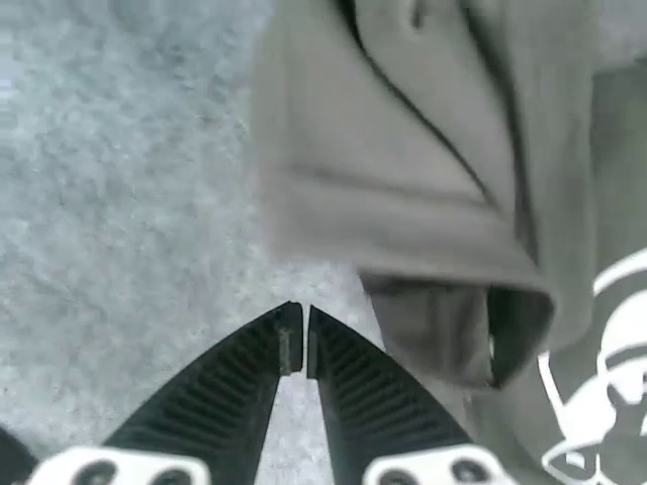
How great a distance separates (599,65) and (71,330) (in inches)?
7.88

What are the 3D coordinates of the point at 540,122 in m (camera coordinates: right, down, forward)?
(0.055, -0.032, 0.121)

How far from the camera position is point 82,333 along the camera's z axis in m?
0.18

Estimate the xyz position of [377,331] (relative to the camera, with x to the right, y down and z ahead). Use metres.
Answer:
(0.017, 0.034, 0.172)

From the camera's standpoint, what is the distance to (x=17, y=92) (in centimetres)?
12.9

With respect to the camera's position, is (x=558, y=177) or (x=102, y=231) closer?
(x=558, y=177)

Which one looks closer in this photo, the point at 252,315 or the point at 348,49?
the point at 348,49

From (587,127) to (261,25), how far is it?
0.302 ft

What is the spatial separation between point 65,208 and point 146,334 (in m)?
0.06

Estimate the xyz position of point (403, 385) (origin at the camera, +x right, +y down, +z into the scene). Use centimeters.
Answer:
(1.5, 3.1, 9.8)

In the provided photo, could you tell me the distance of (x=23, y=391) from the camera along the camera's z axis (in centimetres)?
19.7

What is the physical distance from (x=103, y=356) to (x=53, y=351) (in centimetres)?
2.0

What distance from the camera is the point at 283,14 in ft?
0.39

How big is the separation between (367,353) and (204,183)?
76 millimetres

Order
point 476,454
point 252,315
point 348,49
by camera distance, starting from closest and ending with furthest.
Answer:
point 476,454, point 348,49, point 252,315

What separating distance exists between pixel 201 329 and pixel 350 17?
0.403 feet

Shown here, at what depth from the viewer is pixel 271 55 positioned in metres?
0.12

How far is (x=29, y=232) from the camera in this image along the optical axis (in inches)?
6.09

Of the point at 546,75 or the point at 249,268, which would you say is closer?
the point at 546,75

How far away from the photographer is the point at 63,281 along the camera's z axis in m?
0.17

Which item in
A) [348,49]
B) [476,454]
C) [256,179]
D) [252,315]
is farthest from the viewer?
[252,315]

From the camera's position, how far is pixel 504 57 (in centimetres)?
11.4

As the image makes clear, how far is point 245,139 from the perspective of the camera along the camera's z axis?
5.40 inches
